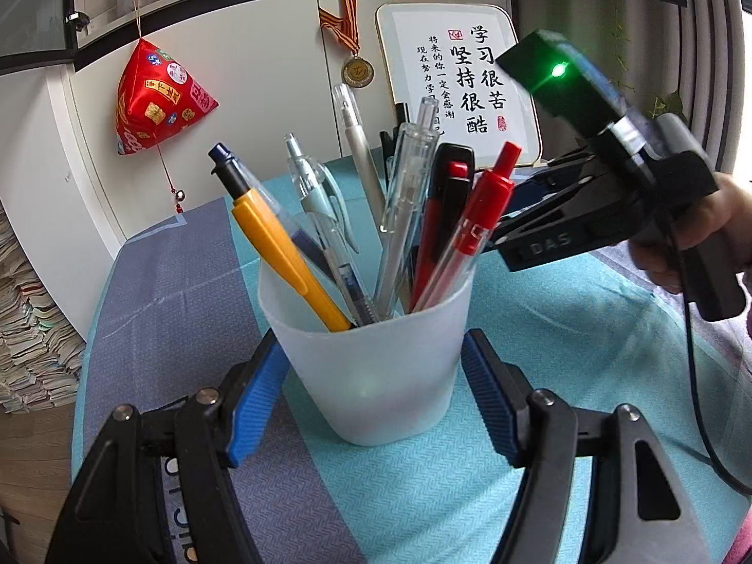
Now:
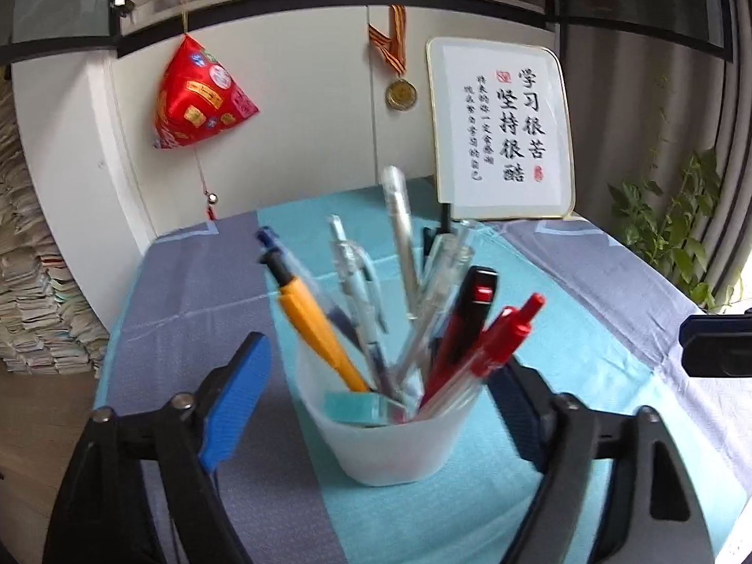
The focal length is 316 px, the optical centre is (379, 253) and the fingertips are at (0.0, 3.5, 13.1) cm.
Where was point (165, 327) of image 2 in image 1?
[139, 317]
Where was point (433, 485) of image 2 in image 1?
[440, 436]
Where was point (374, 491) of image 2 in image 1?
[373, 452]
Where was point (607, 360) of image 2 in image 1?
[603, 286]
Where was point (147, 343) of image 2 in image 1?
[122, 336]
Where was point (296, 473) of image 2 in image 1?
[284, 443]
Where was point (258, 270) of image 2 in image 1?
[228, 247]
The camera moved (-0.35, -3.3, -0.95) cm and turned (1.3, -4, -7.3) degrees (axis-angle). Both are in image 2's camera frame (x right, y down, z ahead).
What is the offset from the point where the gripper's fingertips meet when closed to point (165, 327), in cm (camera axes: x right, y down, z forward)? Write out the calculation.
Same point in image 1: (139, 317)
Lens distortion: too large to triangulate
Estimated depth ~ 23.5 cm
Right of the camera ~ -19.6 cm
Down from the camera ~ 6.8 cm
From the fingertips = (right, down, depth) - fingertips = (-19.6, 6.8, 23.5) - (0.0, 3.5, 13.1) = (-19.6, 3.3, 10.4) cm
Between the fingers? no
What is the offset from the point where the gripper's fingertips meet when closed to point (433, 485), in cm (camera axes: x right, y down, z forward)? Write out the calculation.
Same point in image 1: (440, 436)
Lens distortion: too large to triangulate
Estimated depth ~ 13.7 cm
Right of the camera ~ 3.0 cm
Down from the camera ~ 12.7 cm
From the fingertips = (right, down, depth) - fingertips = (3.0, 12.7, 13.7) - (0.0, 3.5, 13.1) = (3.0, 9.2, 0.6) cm
Between the fingers? no
